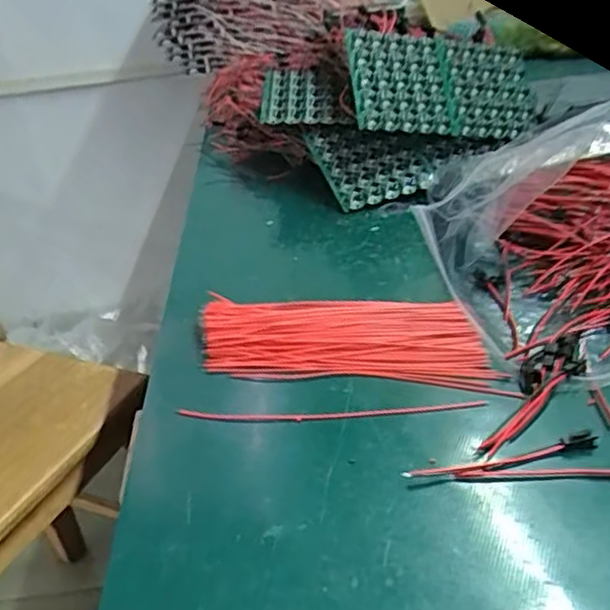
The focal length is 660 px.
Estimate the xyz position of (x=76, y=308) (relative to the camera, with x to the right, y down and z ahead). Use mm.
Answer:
(-566, 8, 1646)

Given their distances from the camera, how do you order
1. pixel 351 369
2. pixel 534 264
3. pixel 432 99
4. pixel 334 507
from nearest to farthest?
pixel 334 507, pixel 351 369, pixel 534 264, pixel 432 99

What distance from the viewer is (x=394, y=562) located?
0.946ft

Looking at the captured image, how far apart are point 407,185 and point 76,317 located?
3.804ft

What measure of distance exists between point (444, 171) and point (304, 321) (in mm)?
274

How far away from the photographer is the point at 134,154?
4.787ft

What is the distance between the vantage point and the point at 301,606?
273mm

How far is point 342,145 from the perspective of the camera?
0.663 m

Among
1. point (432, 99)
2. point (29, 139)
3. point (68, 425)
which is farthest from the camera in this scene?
point (29, 139)

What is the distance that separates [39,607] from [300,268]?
866 millimetres

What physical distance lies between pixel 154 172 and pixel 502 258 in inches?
44.66

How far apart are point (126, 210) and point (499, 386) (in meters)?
1.316

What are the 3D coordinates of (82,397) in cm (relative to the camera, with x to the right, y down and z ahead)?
(-25.2, 10.5, 75.1)

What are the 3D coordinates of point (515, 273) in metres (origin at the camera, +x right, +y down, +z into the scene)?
(0.155, -0.023, 0.488)

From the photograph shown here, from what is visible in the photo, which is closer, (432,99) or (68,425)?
(432,99)

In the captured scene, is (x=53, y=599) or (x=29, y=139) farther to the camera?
(x=29, y=139)

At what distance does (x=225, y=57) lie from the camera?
1.108m

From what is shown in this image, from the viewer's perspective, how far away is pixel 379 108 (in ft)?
1.997

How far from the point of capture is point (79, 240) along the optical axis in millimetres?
1578

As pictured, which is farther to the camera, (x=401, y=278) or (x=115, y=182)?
(x=115, y=182)

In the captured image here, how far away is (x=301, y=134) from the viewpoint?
0.691 meters

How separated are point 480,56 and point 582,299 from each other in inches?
13.62

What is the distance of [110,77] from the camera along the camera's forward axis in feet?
4.360
